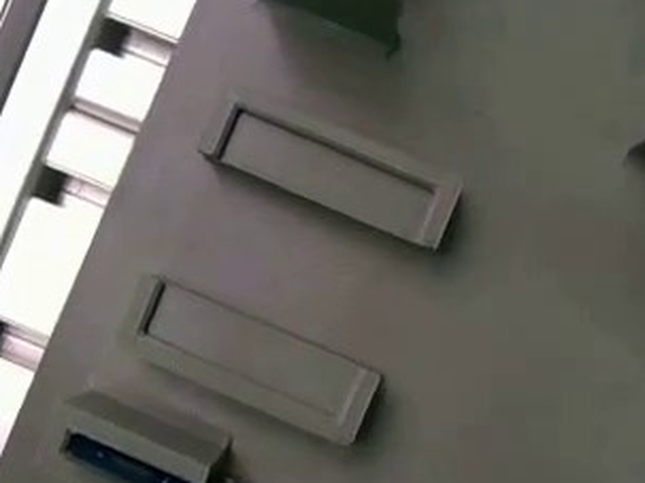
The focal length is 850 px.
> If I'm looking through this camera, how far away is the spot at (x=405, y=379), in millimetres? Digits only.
196
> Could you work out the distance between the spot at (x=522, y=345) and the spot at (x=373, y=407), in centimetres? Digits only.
3.8
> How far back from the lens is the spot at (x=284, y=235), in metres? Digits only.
0.200
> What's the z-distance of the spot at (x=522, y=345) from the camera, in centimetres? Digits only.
19.6
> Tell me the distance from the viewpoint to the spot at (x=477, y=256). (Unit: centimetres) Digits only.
19.8
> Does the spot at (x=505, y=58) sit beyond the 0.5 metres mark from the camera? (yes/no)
No
